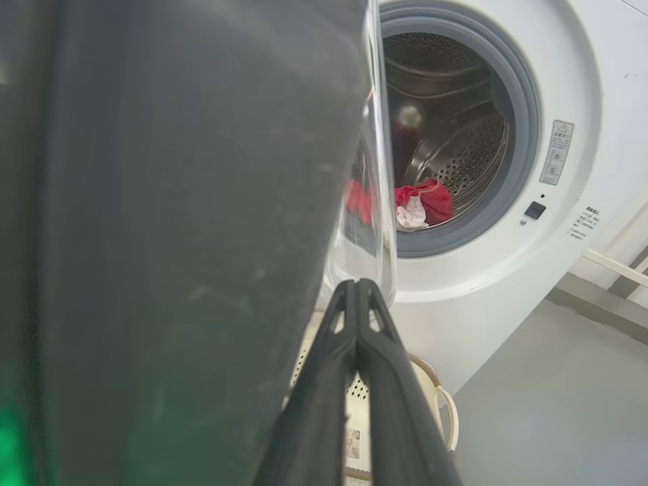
distance from camera to the point at (639, 117):
33.3 centimeters.
the point at (473, 455) z distance from camera:
59.3 centimeters.
the point at (644, 243) range from camera:
117.5 centimeters.
the point at (575, 30) camera distance:
31.7 centimeters.
sensor-to-point at (427, 322) distance:
54.1 centimeters.
the point at (644, 243) → the point at (563, 167) length:
124.6 centimeters.
